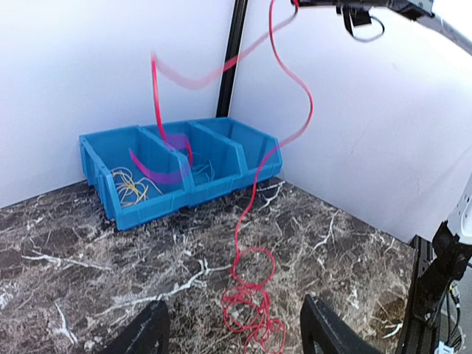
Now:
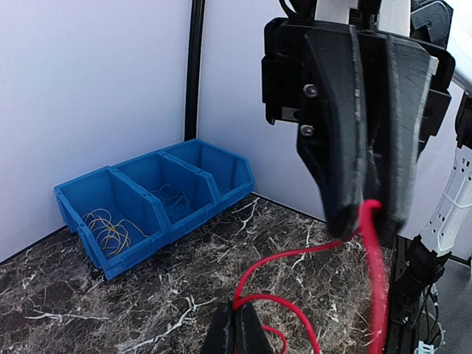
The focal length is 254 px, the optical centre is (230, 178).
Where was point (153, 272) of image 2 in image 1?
[167, 231]
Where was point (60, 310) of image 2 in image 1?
[61, 254]
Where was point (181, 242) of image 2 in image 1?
[201, 208]
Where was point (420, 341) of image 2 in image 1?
[441, 342]
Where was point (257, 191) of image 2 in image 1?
[282, 177]
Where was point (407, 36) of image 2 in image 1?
out of view
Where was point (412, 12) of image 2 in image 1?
out of view
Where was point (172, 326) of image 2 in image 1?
[179, 286]
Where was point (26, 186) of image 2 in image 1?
[52, 130]
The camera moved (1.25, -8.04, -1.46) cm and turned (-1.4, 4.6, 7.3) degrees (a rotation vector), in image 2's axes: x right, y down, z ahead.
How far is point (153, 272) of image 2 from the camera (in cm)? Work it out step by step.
In image 1: (167, 231)
Lens distortion: too large to triangulate
Depth ≈ 45.6 cm
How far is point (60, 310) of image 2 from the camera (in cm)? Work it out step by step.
In image 1: (61, 254)
Lens distortion: too large to triangulate
Depth ≈ 33.7 cm
